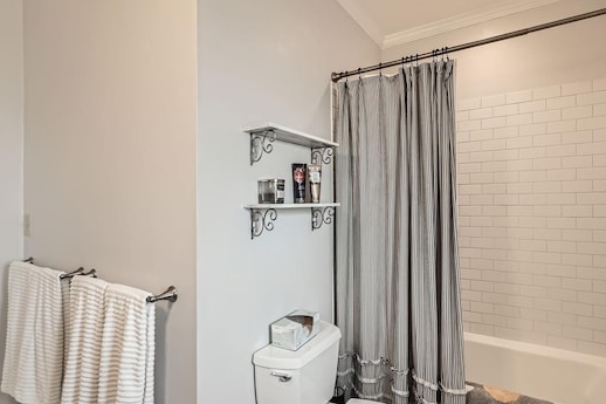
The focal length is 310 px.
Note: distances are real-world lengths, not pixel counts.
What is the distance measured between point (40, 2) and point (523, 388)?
359cm

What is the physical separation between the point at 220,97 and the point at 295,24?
68 cm

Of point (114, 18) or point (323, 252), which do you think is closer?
point (114, 18)

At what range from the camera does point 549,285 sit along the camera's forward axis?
1938mm

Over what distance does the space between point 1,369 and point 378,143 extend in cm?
237

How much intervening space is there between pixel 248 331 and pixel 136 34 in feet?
4.10

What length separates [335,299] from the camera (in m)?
1.82

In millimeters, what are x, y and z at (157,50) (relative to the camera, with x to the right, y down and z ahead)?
(-535, -561, 1182)

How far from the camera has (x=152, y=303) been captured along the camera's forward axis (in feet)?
3.68

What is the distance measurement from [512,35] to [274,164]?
48.0 inches

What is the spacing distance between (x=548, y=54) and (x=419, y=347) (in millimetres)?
1998

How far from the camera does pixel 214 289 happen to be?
1.13m

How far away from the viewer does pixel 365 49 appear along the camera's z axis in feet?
7.22

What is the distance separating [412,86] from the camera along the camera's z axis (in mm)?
1547

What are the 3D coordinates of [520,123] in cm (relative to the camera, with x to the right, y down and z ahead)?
(148, -53, 201)

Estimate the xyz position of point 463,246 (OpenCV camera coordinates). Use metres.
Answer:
(1.19, 0.33, 2.23)

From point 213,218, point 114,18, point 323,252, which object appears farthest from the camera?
point 323,252

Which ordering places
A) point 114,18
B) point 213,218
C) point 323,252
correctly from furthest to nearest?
point 323,252, point 114,18, point 213,218

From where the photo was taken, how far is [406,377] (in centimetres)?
154

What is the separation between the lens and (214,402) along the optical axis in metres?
1.13

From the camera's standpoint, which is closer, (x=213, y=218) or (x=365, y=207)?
(x=213, y=218)

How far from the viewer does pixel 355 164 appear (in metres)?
1.74

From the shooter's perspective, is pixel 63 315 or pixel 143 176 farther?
pixel 63 315
